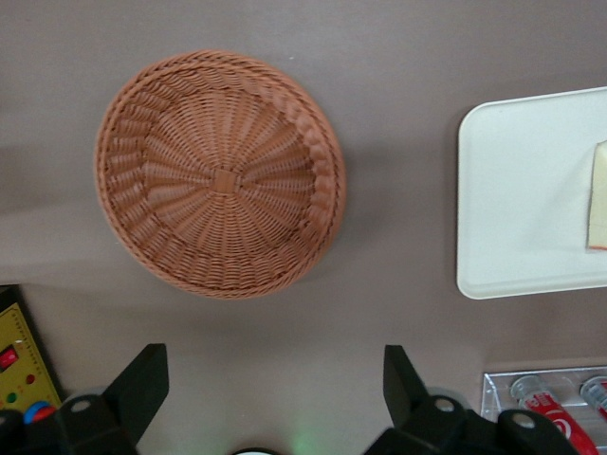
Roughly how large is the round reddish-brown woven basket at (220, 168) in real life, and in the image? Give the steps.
Physical size ≈ 28.6 cm
Edge pixels: (96, 174), (344, 174)
Size in the image = 344 − 96 = 248 px
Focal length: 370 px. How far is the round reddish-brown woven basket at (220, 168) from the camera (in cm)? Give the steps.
Depth = focal length × physical size / size in the image = 370 × 28.6 / 248 = 42.7 cm
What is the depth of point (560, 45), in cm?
41.0
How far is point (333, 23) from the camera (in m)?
0.410
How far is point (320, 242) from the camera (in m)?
0.446
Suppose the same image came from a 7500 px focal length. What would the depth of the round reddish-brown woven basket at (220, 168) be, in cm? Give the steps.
Depth = focal length × physical size / size in the image = 7500 × 28.6 / 248 = 864.9 cm
